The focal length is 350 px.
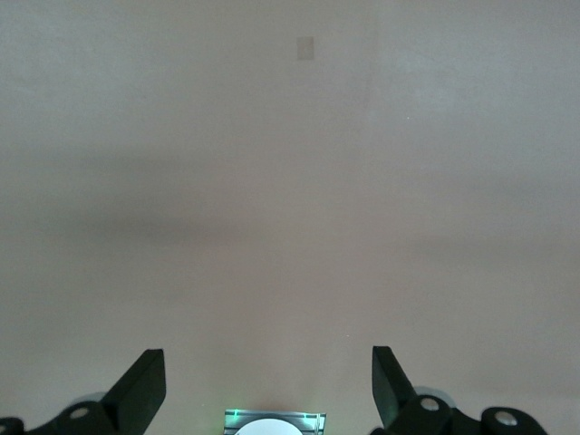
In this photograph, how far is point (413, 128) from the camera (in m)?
0.519

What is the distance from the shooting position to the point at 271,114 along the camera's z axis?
1.667 ft

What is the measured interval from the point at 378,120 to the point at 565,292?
457 millimetres

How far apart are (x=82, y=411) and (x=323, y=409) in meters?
0.667

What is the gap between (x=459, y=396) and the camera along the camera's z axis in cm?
67.8

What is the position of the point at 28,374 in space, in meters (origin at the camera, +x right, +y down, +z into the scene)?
(-0.483, 0.280, 0.637)

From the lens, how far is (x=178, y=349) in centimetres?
63.0

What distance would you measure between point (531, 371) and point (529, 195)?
35.3cm

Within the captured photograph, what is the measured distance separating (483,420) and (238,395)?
65.2 centimetres

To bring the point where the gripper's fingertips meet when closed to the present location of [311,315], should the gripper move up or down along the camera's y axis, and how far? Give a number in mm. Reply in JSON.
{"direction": "down", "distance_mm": 103}

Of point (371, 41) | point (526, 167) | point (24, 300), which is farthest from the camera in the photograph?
point (24, 300)

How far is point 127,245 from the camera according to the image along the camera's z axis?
1.854 ft

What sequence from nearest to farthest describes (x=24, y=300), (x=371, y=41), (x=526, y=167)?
(x=371, y=41)
(x=526, y=167)
(x=24, y=300)

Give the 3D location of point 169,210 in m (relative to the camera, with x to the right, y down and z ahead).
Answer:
(-0.192, -0.017, 0.549)

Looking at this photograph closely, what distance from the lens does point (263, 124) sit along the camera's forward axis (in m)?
0.512

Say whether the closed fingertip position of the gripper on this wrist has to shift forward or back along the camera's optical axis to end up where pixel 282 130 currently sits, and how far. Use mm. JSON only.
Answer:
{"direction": "forward", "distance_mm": 352}

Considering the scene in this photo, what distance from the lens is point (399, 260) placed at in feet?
1.920

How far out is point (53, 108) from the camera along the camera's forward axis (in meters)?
0.498

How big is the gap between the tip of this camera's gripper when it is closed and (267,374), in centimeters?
53.8

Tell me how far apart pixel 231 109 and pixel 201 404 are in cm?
54.7

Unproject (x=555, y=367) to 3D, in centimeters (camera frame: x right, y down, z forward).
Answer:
(50.0, 27.8, 66.2)

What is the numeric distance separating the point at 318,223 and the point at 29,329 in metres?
0.536

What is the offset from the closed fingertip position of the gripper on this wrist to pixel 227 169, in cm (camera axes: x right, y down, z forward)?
(-8.9, -14.1, 36.7)

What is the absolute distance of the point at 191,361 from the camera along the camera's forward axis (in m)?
0.638

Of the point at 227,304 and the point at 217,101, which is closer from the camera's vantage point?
the point at 217,101

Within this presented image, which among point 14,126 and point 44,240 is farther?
point 44,240

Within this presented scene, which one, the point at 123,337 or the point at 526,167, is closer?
the point at 526,167
